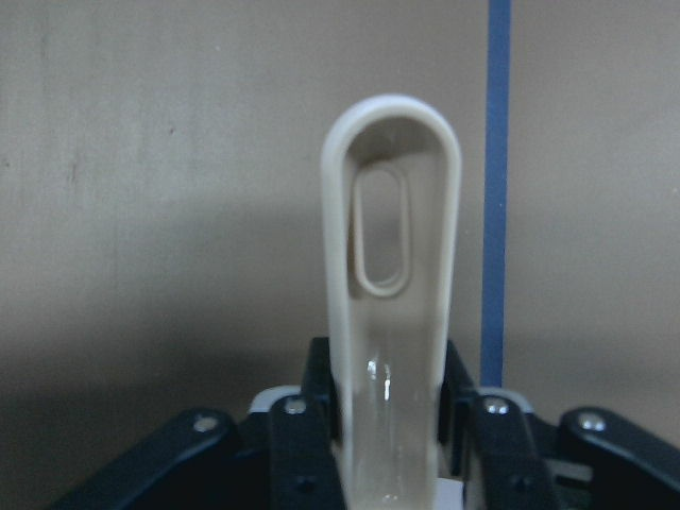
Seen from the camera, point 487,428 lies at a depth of 10 centimetres.
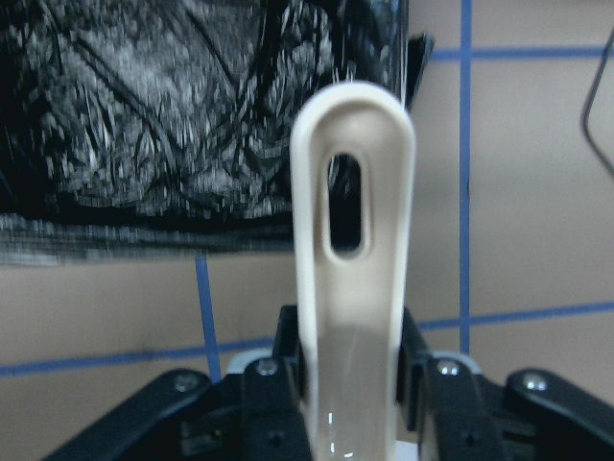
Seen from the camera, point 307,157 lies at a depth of 12 centimetres.
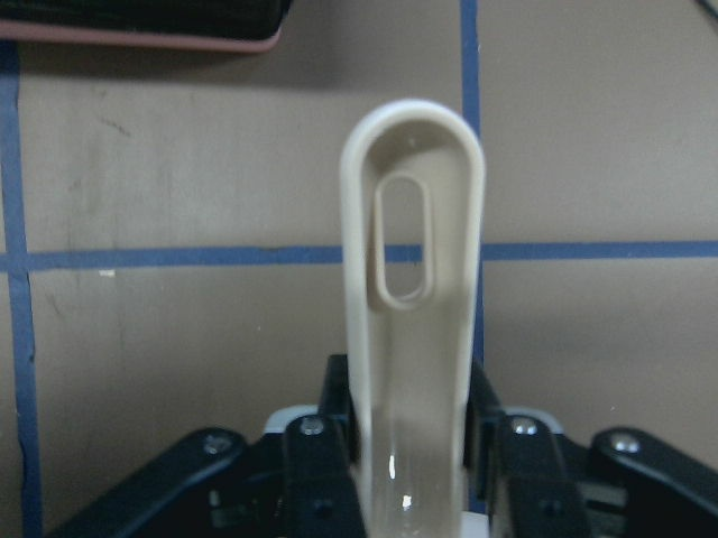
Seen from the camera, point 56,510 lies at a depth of 26 centimetres.
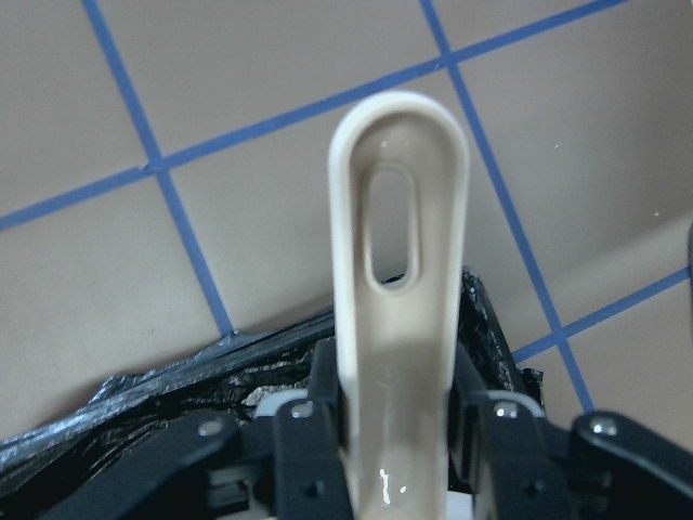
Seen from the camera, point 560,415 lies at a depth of 40 centimetres.
